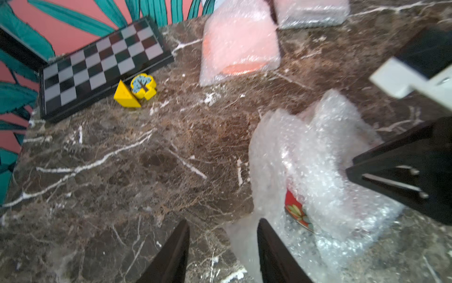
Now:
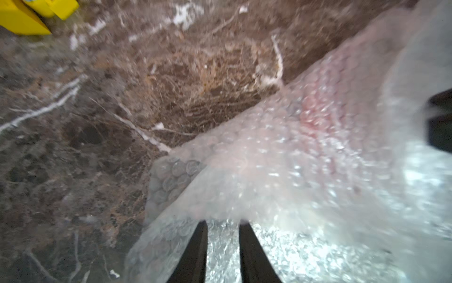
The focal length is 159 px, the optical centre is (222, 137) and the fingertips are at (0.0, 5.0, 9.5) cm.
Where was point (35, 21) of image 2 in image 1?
[134, 100]
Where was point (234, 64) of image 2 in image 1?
[236, 124]
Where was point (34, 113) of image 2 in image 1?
[126, 147]
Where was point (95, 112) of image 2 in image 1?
[158, 148]
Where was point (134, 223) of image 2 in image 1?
[173, 213]
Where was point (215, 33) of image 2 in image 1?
[226, 107]
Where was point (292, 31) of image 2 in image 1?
[270, 107]
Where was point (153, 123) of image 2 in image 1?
[189, 155]
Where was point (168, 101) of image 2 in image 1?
[198, 143]
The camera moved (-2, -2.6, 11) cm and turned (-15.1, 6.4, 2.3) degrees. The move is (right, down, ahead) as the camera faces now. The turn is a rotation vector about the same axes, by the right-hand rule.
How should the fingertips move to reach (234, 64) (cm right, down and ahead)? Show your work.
Match in image 1: (236, 124)
Lens distortion: small
Without the rotation = (236, 124) rotated by (15.1, -6.4, -2.3) degrees = (217, 80)
Shift in x = 217 − 234 = -17 px
Pixels from centre = 217 − 222 = -5 px
Depth = (focal length × move right − pixels from centre × move ahead) / shift = (159 × (-2) − (-5) × 11) / (-17) = (-318 − (-55)) / (-17) = -263 / (-17) = 15.5 cm
Right of the camera ≈ 1.1 cm
Down from the camera ≈ -6.6 cm
Offset = (right, down, depth) − fingertips = (1.1, -6.6, 15.5) − (0.0, 5.0, 9.5) = (1.1, -11.6, 6.0) cm
Would closing now pinch that exact spot? no
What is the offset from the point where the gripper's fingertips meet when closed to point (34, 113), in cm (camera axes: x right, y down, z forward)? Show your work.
Match in image 1: (126, 147)
Lens distortion: small
Without the rotation = (126, 147) rotated by (15.1, -6.4, -2.3) degrees = (98, 108)
Shift in x = 98 − 34 = 64 px
Pixels from centre = 98 − 222 = -124 px
Depth = (focal length × move right − pixels from centre × move ahead) / shift = (159 × (-2) − (-124) × 11) / 64 = (-318 − (-1364)) / 64 = 1046 / 64 = 16.3 cm
Right of the camera ≈ -19.3 cm
Down from the camera ≈ -2.2 cm
Offset = (right, down, depth) − fingertips = (-19.3, -2.2, 16.3) − (0.0, 5.0, 9.5) = (-19.3, -7.2, 6.8) cm
Would closing now pinch that exact spot? no
